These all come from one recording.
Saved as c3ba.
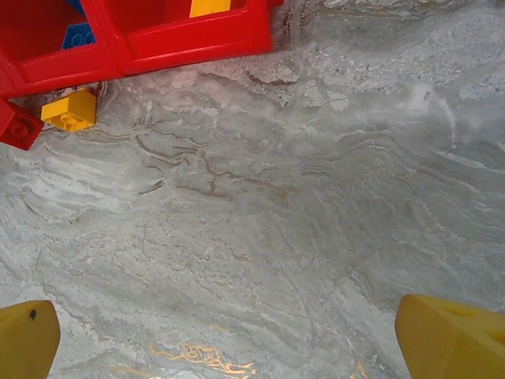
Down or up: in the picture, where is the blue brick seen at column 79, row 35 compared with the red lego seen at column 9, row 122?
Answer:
Up
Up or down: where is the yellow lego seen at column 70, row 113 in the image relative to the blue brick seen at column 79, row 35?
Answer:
Down
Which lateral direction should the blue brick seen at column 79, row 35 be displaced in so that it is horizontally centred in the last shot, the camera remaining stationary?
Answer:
Right
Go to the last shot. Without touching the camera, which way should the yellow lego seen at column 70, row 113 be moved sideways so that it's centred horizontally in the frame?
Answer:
Right
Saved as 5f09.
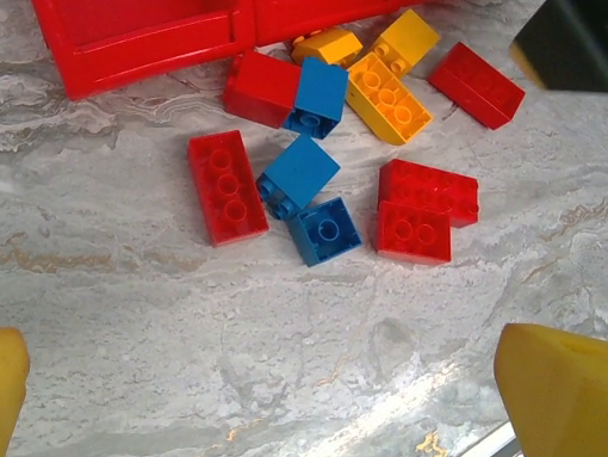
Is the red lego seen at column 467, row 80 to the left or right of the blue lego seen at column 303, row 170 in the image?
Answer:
Right
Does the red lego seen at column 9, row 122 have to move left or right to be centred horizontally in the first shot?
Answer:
Right
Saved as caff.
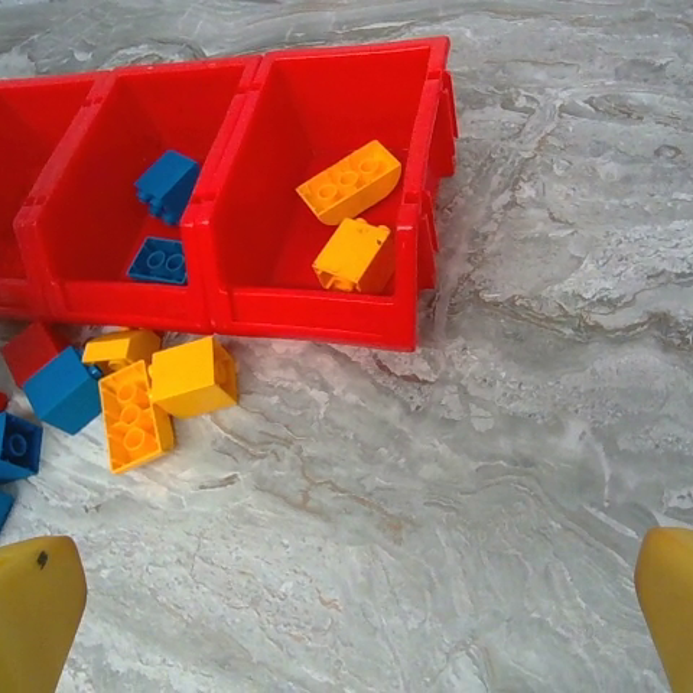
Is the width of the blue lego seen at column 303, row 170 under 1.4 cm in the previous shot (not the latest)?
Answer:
Nope
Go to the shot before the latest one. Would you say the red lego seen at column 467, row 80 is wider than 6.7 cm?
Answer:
Nope
